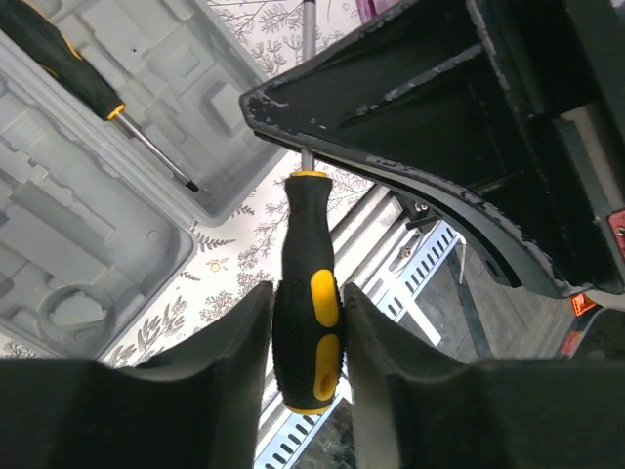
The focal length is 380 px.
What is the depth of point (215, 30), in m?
0.28
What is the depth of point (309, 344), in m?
0.12
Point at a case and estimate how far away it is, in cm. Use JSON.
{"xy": [96, 238], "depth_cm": 26.1}
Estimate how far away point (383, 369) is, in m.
0.07
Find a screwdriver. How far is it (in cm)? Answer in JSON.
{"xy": [24, 24], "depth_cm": 21.6}
